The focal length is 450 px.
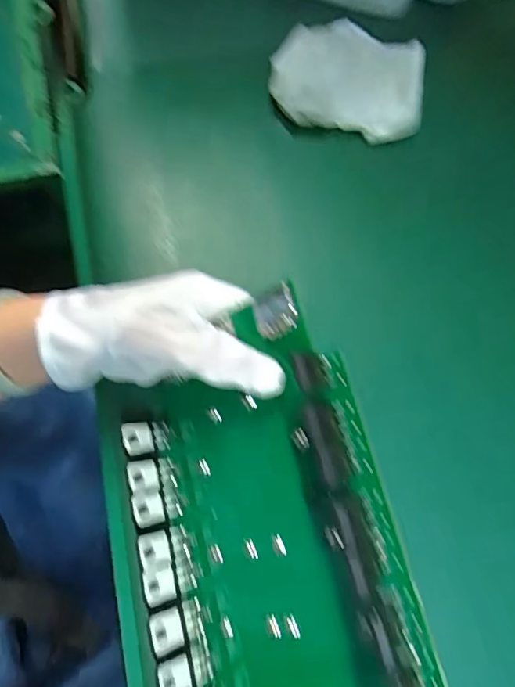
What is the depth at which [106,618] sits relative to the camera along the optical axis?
0.35 metres

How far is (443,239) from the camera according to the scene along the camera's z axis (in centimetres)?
51.4

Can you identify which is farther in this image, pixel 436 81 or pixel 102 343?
pixel 436 81

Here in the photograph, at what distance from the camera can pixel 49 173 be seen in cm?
47.9

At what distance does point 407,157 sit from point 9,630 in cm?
51.5

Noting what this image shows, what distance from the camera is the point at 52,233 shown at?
583mm

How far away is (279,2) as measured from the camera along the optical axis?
41.3 centimetres

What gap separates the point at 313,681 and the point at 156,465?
157mm

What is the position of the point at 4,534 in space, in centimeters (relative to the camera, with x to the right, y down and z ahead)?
(-19.4, 14.6, 34.3)

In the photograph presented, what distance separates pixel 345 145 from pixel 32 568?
1.422ft

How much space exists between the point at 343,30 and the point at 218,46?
4.20 inches

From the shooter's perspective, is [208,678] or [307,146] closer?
[208,678]

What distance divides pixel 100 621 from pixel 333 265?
44.3 cm

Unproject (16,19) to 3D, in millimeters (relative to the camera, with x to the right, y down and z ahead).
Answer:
(-277, -373, 517)

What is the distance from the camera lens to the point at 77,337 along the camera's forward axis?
0.810 feet

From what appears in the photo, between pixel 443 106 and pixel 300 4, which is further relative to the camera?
pixel 443 106

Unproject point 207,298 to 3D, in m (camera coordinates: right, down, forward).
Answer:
(-0.028, -0.025, 0.252)

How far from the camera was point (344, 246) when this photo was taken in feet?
1.79

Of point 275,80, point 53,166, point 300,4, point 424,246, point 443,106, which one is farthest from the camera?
point 424,246

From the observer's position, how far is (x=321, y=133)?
0.38 m

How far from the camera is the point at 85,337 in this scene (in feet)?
0.81

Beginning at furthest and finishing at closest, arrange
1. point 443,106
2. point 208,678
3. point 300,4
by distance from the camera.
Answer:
1. point 443,106
2. point 300,4
3. point 208,678

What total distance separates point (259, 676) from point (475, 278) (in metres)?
0.47
